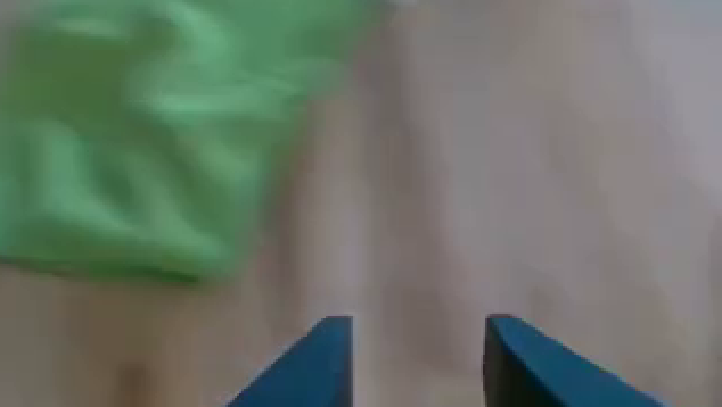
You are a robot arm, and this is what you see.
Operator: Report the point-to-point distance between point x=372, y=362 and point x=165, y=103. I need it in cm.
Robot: about 18.3cm
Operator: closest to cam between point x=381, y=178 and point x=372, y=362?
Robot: point x=372, y=362
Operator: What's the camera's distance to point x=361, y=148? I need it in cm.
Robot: about 39.3cm
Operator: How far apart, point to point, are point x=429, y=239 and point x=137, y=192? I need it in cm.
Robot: about 14.9cm
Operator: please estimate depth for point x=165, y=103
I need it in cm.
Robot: about 40.2cm
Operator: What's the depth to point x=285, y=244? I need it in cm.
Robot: about 36.7cm
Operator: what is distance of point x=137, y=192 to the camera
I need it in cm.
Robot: about 37.5cm
